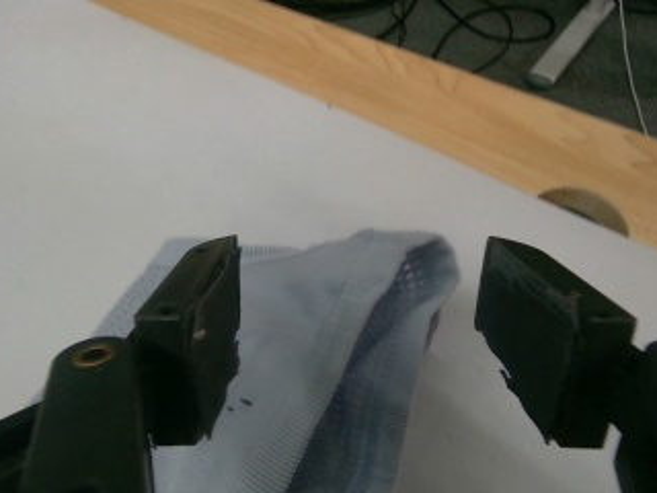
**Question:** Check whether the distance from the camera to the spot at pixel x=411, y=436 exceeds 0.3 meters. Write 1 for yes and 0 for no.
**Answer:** 0

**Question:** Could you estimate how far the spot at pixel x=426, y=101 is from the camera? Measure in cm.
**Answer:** 30.4 centimeters

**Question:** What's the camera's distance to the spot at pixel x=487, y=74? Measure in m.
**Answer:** 1.270 meters

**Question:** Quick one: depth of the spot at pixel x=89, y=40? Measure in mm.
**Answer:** 333 millimeters

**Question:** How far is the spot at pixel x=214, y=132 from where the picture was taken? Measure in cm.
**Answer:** 27.0 centimeters

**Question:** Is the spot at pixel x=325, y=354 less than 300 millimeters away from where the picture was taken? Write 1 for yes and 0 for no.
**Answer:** 1

